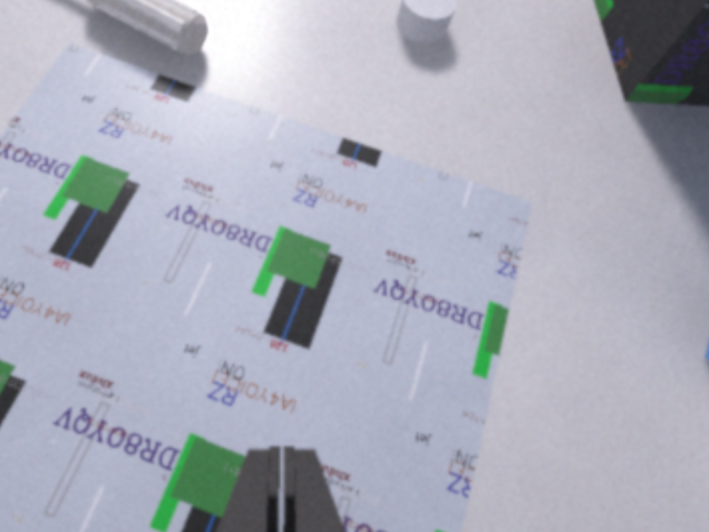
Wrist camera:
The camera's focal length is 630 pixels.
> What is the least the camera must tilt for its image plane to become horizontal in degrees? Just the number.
28
